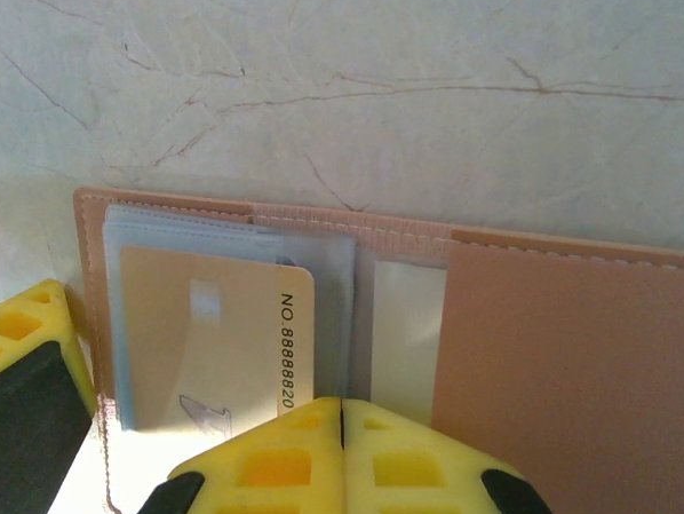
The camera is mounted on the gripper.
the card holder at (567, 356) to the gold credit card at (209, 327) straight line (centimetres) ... 7.8
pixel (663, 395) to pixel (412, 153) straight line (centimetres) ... 5.9
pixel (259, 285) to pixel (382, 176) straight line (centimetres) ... 3.7
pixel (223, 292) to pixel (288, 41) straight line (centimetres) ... 5.7
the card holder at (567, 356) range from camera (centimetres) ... 7.9
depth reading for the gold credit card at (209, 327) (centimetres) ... 10.9
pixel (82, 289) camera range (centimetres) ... 13.5
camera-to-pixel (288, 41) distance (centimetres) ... 9.2
